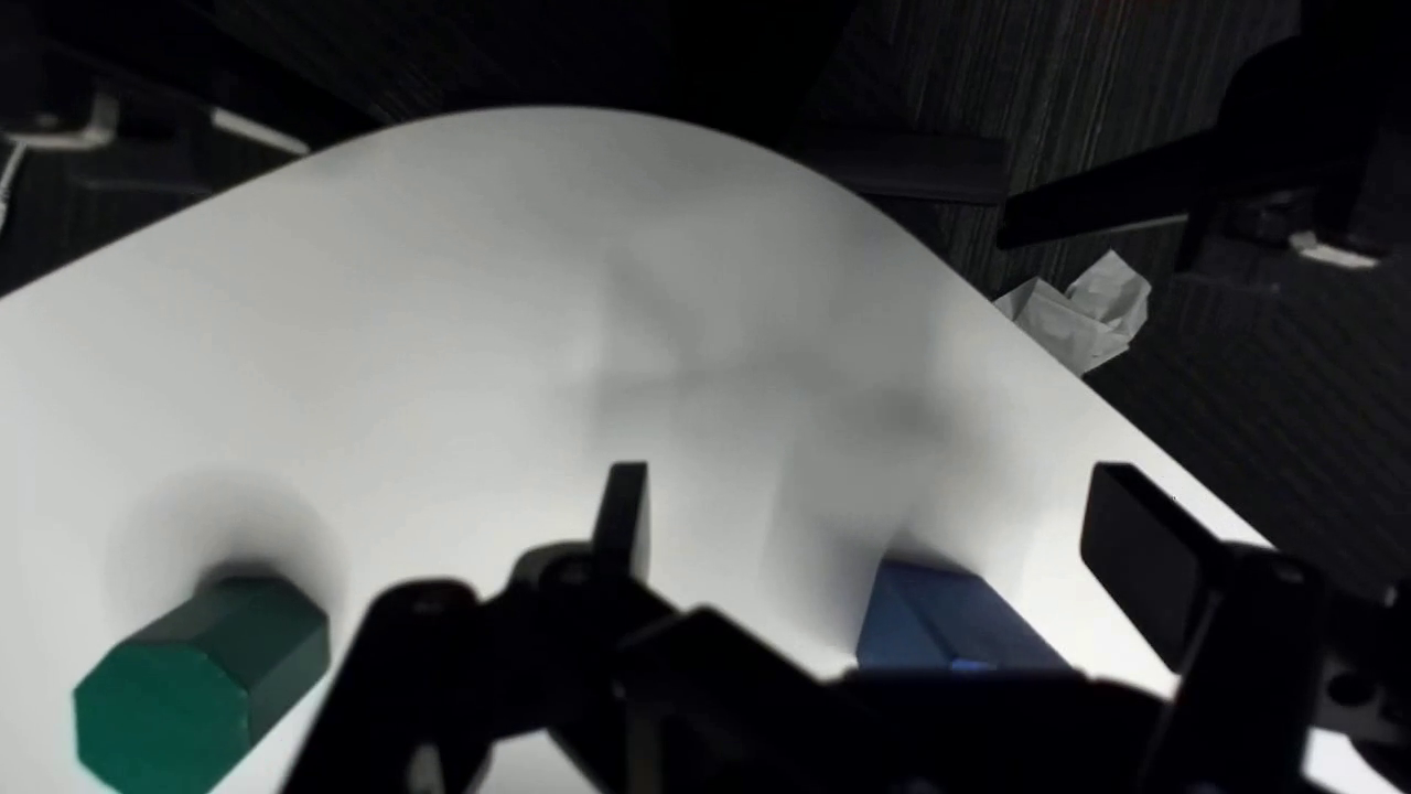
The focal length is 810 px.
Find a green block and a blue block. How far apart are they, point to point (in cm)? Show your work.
Green block: pixel (164, 707), depth ≈ 17.2 cm
Blue block: pixel (943, 622), depth ≈ 19.0 cm
Difference in the image plane ≈ 17.1 cm
Depth difference = 19.0 - 17.2 = 1.8 cm
Straight-line distance = √(difference in the image plane² + depth difference²) = √(17.1² + 1.8²) = 17.2 cm
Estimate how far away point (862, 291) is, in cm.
20.7
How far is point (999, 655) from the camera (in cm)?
17.6
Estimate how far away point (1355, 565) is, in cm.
111.7
